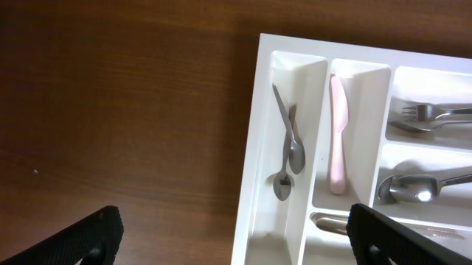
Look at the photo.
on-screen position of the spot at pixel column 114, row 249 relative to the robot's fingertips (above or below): below
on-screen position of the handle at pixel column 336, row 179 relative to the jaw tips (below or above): above
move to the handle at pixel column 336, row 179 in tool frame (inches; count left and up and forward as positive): (-5.9, -5.8, 8.6)
